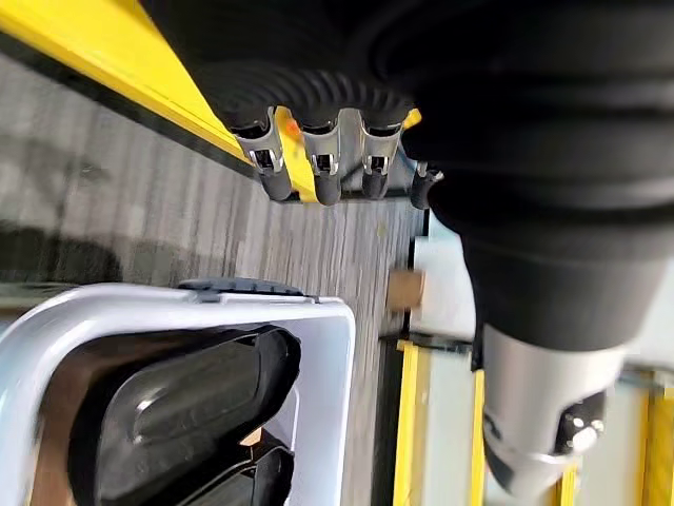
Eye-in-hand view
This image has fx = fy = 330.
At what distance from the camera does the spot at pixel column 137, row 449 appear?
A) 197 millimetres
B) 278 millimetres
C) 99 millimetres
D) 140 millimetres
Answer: B
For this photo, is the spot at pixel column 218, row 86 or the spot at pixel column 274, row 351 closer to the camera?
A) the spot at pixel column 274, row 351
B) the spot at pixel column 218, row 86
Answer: B
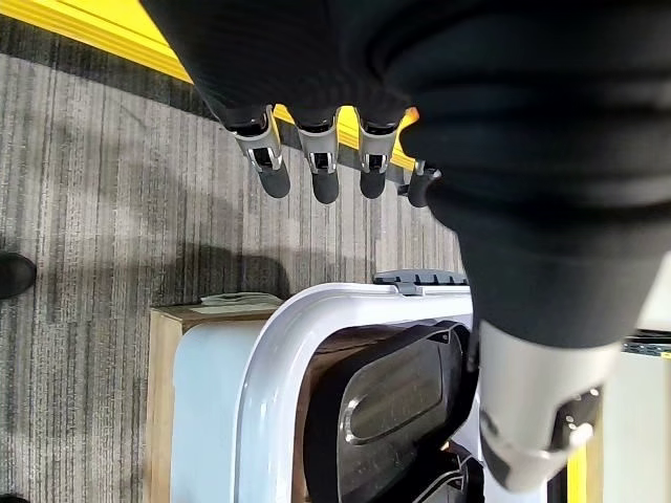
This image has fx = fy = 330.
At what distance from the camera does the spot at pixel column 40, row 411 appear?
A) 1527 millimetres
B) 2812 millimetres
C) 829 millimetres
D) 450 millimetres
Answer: D
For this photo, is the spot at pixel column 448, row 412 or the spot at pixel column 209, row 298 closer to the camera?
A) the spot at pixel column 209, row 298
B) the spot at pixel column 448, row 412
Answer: B
